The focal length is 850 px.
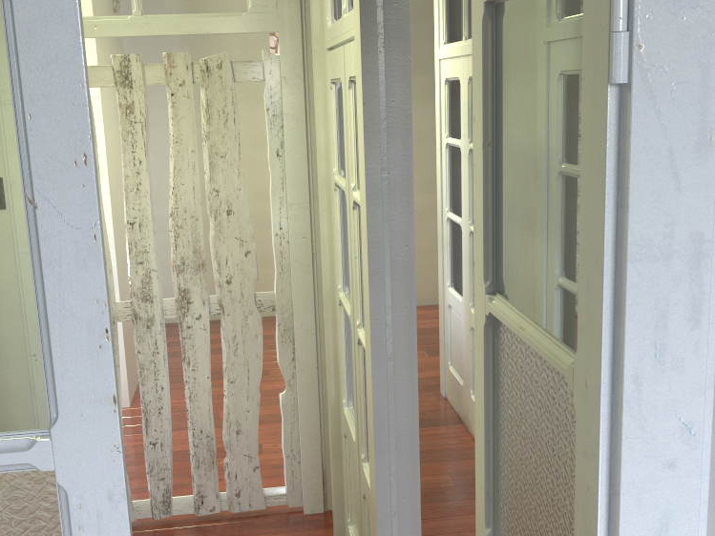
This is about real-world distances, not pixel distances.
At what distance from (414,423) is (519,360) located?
3.18 feet

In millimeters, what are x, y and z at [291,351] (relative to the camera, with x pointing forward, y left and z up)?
(3833, 299, -378)

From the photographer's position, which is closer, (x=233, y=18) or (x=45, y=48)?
(x=45, y=48)

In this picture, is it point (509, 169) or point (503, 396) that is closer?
point (509, 169)

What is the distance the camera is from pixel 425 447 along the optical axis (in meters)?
4.63

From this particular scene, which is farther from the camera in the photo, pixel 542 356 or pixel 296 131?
pixel 296 131

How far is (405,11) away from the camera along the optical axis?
1.96 m

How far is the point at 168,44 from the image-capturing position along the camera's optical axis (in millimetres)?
6831

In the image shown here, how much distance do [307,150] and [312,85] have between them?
0.27 m

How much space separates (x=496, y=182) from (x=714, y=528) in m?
1.57

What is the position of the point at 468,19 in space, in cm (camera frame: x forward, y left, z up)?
(436, -57, 129)

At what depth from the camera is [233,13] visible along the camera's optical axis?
3.47 meters

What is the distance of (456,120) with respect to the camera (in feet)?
16.5

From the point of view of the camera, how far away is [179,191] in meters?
3.62

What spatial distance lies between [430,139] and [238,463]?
13.5 ft

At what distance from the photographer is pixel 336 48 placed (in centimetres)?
296

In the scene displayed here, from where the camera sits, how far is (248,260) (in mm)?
3721

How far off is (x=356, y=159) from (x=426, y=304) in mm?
5107

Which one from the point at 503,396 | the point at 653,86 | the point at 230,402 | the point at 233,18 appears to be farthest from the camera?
the point at 230,402

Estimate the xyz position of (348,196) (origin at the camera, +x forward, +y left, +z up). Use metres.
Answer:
(2.69, 0.03, 0.23)

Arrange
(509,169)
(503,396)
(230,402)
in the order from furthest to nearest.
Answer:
(230,402)
(503,396)
(509,169)

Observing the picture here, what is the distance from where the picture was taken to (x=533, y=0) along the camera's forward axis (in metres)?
1.10

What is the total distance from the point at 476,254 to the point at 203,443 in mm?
2760
